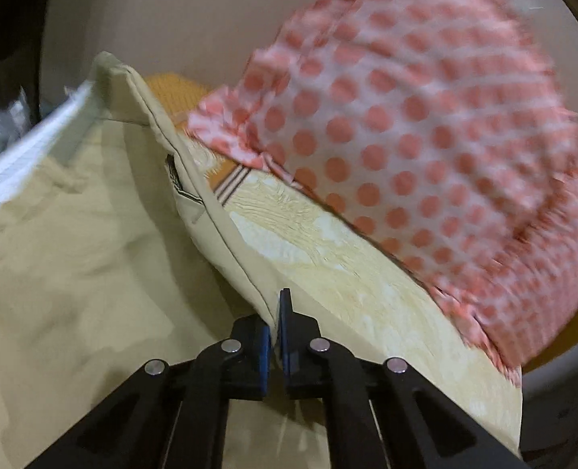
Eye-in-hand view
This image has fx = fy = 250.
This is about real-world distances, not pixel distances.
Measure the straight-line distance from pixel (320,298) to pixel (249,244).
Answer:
7.5cm
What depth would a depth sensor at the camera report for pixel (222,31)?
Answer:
28.3cm
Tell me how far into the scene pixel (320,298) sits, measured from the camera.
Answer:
20.5cm
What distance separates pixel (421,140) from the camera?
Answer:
21.9cm
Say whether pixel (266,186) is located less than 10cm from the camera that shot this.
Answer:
no
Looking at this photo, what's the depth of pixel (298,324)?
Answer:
9.2cm
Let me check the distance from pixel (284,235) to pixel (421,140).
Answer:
17.5cm
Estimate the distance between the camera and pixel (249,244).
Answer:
19.9cm
